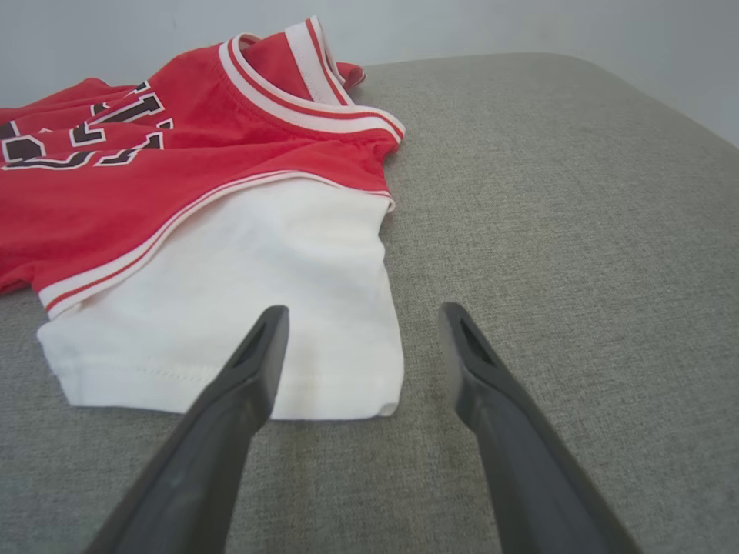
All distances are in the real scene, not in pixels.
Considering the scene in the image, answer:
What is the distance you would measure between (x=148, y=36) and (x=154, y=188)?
0.443 metres

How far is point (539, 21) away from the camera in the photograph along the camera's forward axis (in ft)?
1.682

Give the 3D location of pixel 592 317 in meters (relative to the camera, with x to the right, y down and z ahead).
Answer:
(0.092, 0.017, 0.155)

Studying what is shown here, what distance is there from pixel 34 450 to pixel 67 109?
0.244 meters

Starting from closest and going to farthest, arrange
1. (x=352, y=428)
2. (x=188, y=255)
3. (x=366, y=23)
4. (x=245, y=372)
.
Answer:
(x=245, y=372)
(x=352, y=428)
(x=188, y=255)
(x=366, y=23)

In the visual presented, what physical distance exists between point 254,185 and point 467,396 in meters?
0.130

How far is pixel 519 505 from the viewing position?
2.46 inches

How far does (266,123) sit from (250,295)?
0.404 feet

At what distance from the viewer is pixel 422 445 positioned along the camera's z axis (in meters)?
0.129

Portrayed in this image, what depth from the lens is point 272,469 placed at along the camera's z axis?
0.412 feet

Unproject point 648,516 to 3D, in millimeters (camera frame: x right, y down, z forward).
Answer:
(88, 76, 115)

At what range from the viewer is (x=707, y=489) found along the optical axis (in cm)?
11.8

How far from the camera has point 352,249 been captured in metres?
0.152

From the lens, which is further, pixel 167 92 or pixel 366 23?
pixel 366 23

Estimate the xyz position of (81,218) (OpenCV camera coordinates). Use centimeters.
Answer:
(-13.7, -2.8, 17.8)

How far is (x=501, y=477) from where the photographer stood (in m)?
0.069

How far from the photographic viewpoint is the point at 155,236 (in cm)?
16.7

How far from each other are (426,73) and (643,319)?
11.29 inches

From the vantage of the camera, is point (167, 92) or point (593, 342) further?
point (167, 92)

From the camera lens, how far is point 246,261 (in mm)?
160

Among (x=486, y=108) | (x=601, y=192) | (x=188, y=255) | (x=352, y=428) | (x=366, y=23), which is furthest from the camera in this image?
(x=366, y=23)

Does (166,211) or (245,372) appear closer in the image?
(245,372)

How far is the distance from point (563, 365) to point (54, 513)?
0.184m
